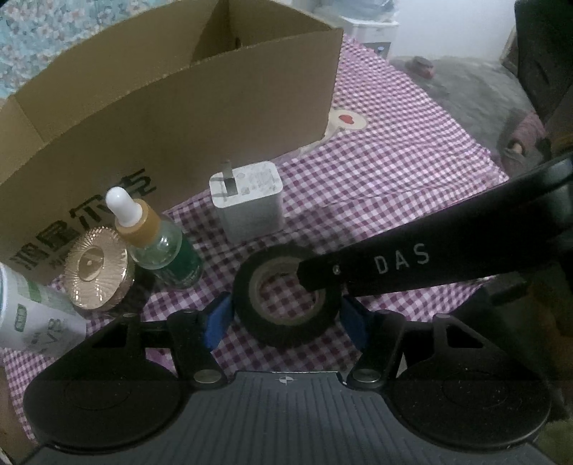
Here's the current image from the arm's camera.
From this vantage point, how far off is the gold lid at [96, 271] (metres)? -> Maybe 0.130 m.
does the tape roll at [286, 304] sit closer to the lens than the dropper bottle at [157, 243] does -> No.
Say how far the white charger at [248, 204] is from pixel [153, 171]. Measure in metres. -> Straight line: 0.070 m.
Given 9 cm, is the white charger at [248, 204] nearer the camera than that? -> No.
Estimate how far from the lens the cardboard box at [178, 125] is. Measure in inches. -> Somewhere near 5.5 in.
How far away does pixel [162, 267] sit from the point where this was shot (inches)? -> The depth is 5.1 in.
